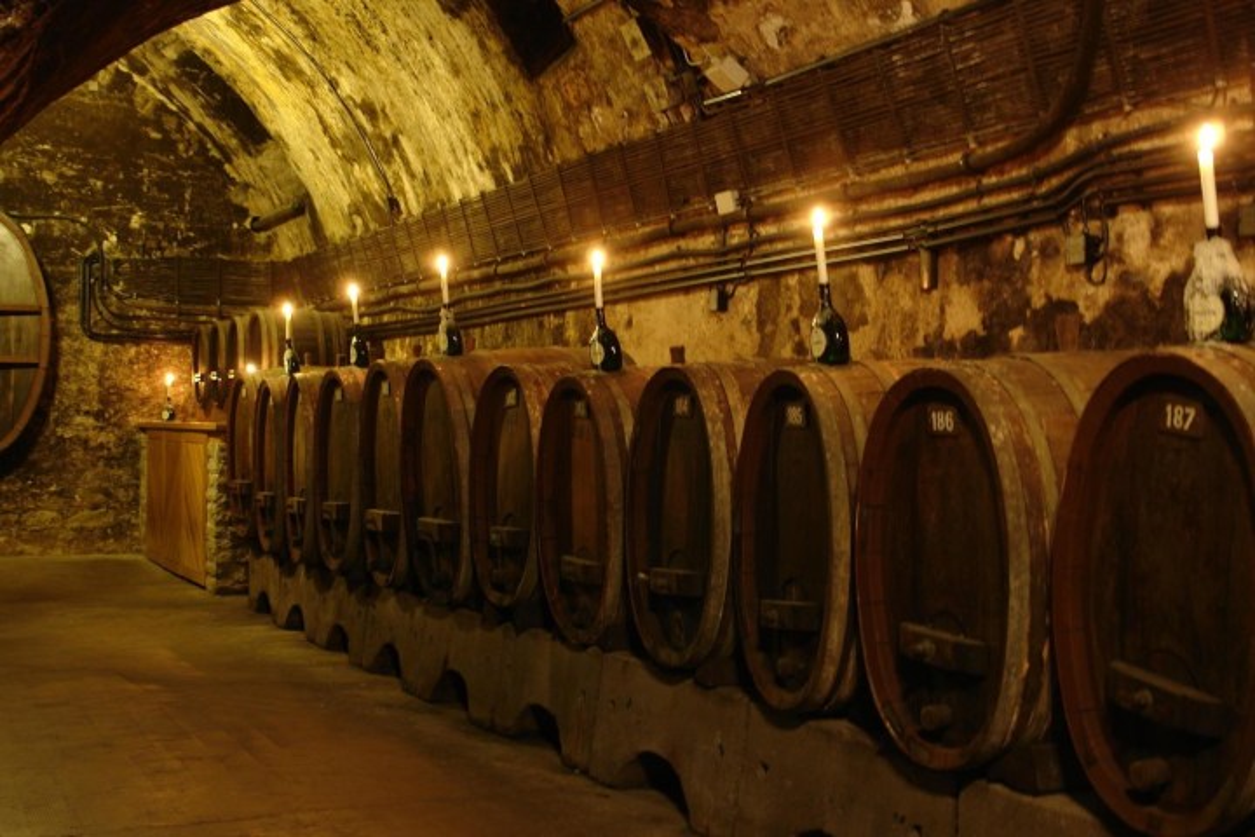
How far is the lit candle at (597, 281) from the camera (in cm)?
503.1
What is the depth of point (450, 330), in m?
6.293
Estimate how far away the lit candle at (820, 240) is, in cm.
414.8
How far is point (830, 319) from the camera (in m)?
3.938
